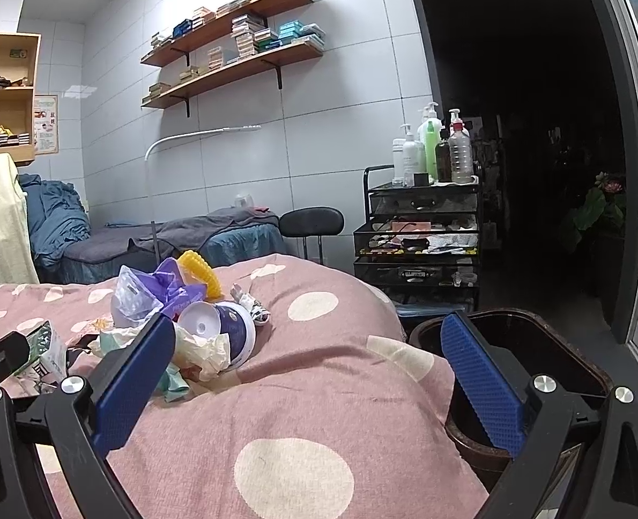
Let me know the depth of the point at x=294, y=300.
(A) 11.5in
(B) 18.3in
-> B
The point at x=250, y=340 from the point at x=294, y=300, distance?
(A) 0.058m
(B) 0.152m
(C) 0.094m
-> C
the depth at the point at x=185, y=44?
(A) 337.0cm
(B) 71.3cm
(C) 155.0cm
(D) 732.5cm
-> C
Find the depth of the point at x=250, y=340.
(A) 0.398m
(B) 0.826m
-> A
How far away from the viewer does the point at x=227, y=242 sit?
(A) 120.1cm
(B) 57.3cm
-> A
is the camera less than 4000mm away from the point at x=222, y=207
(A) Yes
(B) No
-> A
